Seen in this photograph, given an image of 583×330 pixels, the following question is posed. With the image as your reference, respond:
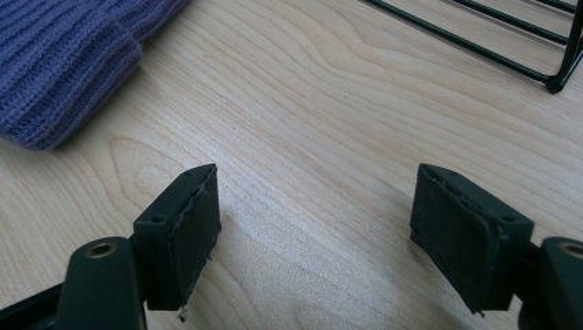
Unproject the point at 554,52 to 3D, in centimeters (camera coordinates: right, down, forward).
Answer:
(13.2, -5.6, 14.8)

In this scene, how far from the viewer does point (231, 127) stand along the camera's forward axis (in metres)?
0.128

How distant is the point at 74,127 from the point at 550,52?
0.223m

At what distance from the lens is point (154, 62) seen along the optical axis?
148 millimetres

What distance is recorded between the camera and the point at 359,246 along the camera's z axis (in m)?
0.102

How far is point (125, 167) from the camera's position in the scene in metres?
0.118

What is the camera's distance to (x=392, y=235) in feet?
0.341

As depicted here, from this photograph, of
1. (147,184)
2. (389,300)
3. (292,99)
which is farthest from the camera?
(292,99)

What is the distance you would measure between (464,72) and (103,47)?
0.527ft

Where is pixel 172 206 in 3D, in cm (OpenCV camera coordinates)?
(-2.6, 0.9, 6.7)

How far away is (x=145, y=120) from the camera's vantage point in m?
0.130

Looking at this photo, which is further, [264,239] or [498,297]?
[264,239]

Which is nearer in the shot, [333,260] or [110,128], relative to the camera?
[333,260]

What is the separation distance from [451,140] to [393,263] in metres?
0.059

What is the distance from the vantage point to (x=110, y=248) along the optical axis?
62 millimetres

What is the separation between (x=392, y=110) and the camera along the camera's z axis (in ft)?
0.431

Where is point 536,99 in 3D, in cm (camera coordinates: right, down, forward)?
(11.1, -2.9, 13.4)

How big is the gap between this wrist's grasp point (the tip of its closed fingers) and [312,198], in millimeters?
6

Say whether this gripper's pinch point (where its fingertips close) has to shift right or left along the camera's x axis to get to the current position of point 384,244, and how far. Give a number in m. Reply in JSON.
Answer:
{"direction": "right", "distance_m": 0.023}

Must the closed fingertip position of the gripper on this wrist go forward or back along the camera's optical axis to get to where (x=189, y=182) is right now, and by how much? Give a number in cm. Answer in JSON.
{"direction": "back", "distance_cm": 3.3}

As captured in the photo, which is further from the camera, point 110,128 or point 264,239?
point 110,128

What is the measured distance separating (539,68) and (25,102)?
221 mm

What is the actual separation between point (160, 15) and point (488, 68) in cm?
16.6

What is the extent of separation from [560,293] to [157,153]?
125 mm

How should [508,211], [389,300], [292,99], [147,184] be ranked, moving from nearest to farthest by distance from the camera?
[508,211]
[389,300]
[147,184]
[292,99]

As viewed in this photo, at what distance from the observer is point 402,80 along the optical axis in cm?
14.0

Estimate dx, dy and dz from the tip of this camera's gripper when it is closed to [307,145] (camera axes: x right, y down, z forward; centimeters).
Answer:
(-0.2, -1.5, 1.0)
